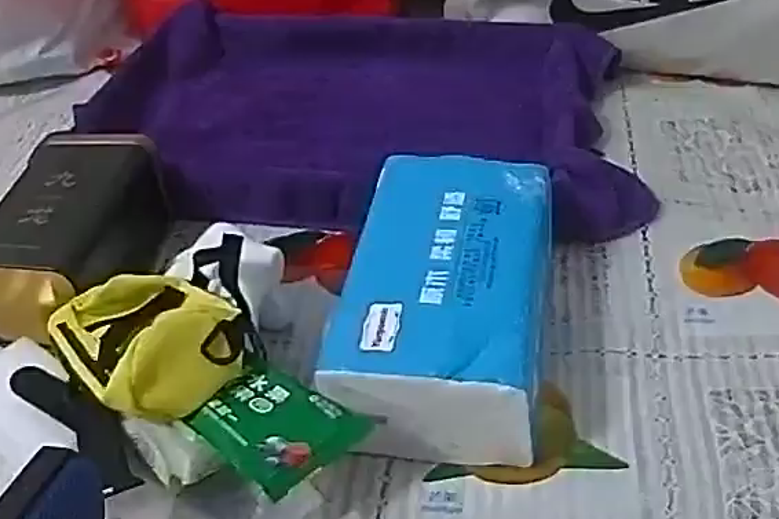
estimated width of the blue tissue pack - 0.090 m
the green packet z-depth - 0.326 m
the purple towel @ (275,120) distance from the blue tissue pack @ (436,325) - 0.289 m
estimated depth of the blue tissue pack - 0.352 m
